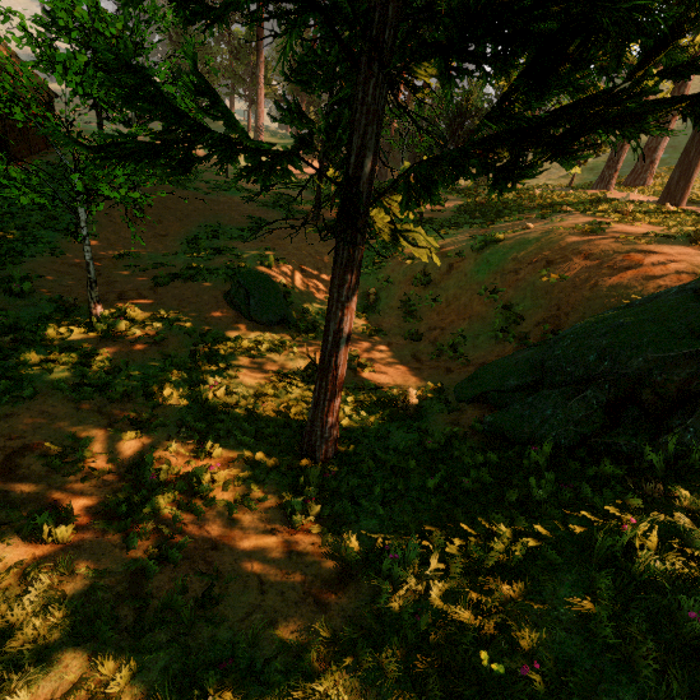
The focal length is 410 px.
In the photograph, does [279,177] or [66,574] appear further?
[279,177]

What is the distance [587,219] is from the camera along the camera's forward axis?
1302 centimetres

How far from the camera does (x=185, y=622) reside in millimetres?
4110

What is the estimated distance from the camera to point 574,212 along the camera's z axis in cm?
1554

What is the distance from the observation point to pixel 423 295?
13.8 metres

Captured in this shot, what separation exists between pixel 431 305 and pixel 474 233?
174 inches

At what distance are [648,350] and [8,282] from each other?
13915 mm

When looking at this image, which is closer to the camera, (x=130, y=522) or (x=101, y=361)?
(x=130, y=522)

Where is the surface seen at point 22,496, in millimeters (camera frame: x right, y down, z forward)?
(-4450, 1997, 5462)

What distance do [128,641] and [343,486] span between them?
133 inches

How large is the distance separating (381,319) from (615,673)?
11489 mm

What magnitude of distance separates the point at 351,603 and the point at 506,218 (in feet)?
55.4

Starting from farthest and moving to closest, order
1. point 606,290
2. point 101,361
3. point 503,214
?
point 503,214
point 606,290
point 101,361

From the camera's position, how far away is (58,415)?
6911 millimetres

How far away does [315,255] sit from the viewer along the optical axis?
649 inches

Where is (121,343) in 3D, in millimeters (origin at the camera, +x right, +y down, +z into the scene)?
(-5105, -129, 9181)

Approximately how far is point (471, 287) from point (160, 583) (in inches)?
430

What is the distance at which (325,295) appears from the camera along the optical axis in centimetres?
1486

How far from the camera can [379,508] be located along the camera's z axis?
592 cm

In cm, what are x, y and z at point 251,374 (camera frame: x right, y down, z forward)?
(-225, 57, 937)

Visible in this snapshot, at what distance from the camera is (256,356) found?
1013cm

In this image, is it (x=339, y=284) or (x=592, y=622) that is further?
(x=339, y=284)

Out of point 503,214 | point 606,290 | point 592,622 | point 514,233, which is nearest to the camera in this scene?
point 592,622
